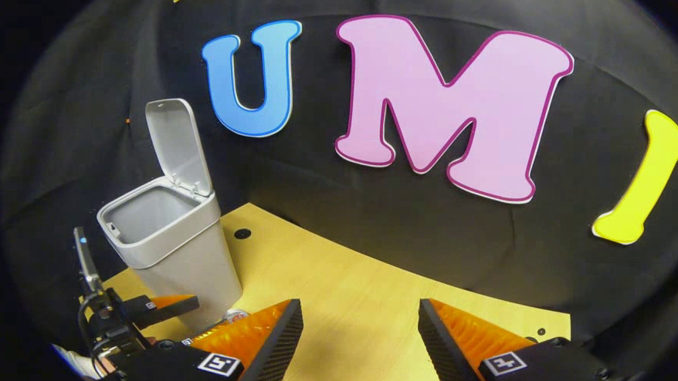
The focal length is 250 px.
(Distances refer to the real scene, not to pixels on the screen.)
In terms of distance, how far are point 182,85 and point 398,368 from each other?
1066mm

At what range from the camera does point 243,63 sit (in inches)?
18.89

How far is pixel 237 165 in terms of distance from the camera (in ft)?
2.390

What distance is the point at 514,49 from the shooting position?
212 mm

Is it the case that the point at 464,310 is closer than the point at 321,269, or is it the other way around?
the point at 464,310

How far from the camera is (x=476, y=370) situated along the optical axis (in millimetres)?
56

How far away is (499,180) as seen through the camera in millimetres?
322

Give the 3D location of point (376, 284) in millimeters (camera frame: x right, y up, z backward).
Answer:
(87, -252, -544)

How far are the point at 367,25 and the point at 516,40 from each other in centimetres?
22.6

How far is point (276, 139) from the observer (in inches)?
22.39

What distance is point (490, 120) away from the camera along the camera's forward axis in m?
0.288

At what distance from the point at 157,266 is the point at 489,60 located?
1.895ft

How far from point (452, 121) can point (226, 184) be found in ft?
2.309

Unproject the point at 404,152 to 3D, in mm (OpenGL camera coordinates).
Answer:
(108, 73, -400)

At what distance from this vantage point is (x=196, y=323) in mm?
378

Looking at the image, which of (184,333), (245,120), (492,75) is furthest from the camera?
(245,120)

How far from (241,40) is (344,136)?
37.1cm

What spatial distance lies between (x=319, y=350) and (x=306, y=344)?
0.097ft

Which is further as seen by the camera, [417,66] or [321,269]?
[321,269]

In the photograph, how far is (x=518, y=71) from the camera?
22.6 centimetres

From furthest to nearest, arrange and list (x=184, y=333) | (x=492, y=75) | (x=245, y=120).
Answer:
(x=245, y=120) > (x=184, y=333) > (x=492, y=75)

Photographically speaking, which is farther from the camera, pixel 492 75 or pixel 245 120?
pixel 245 120

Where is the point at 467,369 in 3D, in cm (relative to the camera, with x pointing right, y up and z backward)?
(4.6, -7.4, -5.9)
